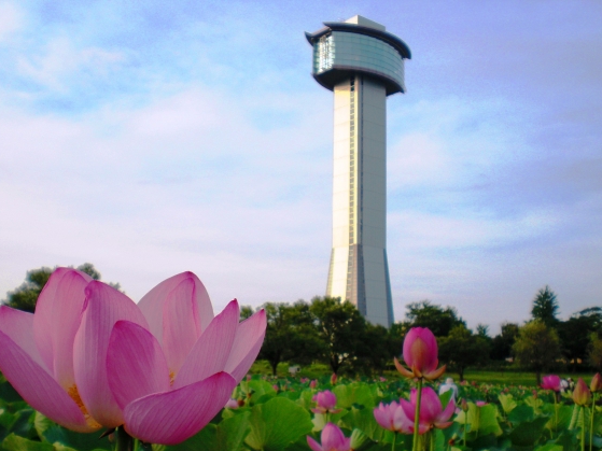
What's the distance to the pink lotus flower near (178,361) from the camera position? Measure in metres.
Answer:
around 0.735 m
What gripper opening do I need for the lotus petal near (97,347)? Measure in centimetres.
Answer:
around 6.1 cm
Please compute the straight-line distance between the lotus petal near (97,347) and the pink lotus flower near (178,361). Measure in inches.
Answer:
around 2.7 in
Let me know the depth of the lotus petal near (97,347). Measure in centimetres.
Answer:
around 72.9 cm
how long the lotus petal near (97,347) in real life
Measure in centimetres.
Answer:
around 11.3 cm
